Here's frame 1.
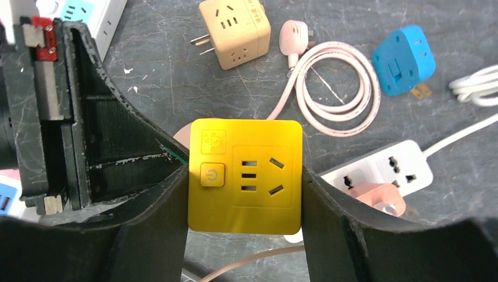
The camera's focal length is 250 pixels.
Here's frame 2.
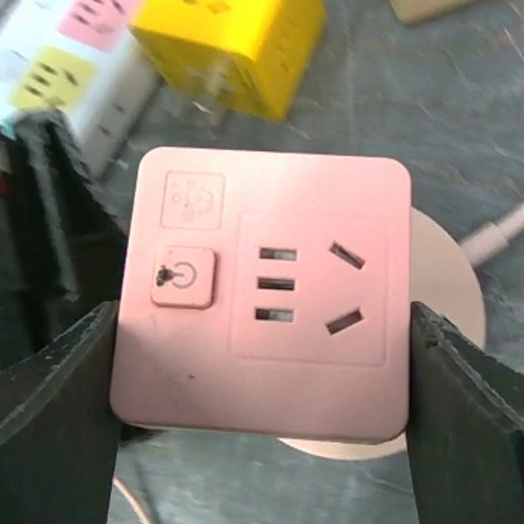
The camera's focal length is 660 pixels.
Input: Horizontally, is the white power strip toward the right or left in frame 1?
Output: right
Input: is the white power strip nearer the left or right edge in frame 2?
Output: left
